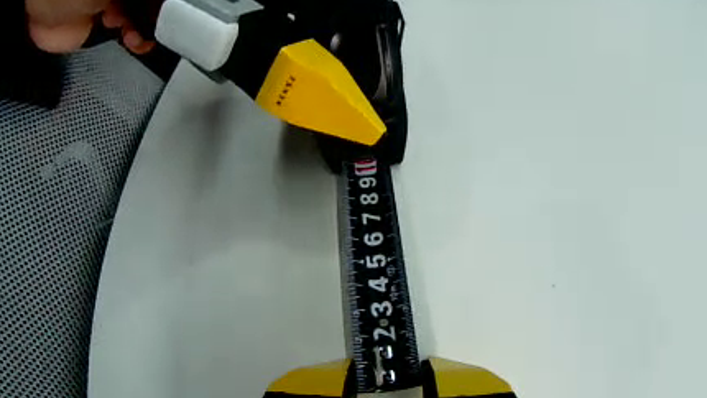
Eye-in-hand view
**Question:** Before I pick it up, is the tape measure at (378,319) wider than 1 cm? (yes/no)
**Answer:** yes

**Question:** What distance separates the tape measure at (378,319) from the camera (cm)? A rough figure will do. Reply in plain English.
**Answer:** About 12 cm.

